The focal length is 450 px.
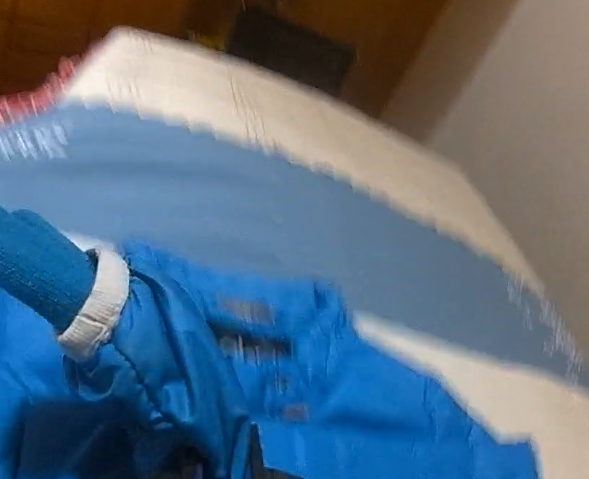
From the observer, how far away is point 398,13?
7.543 feet

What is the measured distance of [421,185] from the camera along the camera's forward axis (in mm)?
895

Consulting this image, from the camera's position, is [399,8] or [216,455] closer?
[216,455]

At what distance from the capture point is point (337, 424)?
285mm

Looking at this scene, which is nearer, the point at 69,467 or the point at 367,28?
the point at 69,467

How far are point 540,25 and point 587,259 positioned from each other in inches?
42.27

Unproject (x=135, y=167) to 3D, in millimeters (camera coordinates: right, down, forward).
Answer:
(-159, -79, 436)

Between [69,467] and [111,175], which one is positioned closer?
[69,467]

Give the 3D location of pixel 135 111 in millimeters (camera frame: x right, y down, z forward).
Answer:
(-200, -177, 550)

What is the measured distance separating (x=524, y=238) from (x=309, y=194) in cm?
126.0

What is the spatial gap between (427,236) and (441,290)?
0.146m

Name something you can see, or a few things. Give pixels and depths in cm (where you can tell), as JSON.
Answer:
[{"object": "sleeve", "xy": [176, 355]}, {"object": "bed", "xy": [292, 96], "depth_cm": 96.0}]

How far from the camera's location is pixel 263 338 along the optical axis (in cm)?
31.1

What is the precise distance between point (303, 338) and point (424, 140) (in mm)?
2195

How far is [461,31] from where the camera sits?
2.138m

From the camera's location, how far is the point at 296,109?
0.884 m

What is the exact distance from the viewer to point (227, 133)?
61.5cm

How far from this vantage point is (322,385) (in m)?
0.300
